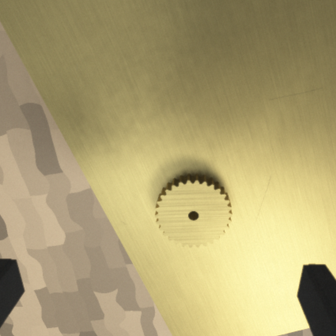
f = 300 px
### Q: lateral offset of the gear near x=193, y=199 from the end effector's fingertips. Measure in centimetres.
right by 1.2 centimetres

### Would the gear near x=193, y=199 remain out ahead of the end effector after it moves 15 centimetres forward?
no

